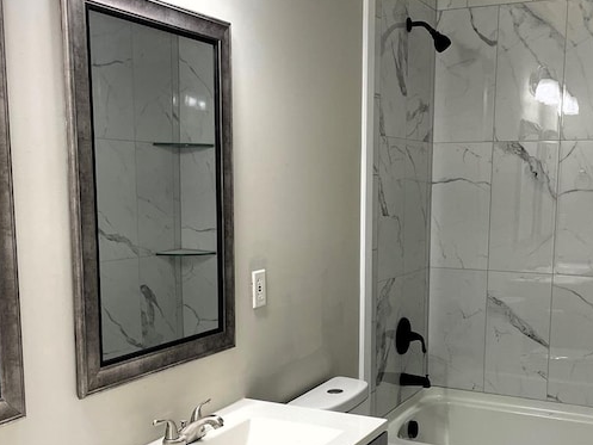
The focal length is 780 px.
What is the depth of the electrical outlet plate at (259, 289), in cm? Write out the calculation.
Endpoints: (258, 269), (259, 309)
True size ≈ 11.6 cm
Apparent size = √((259 - 258)² + (309 - 269)²) = 40 px
Distance = focal length × true size / apparent size = 780 × 11.6 / 40 = 226.2 cm
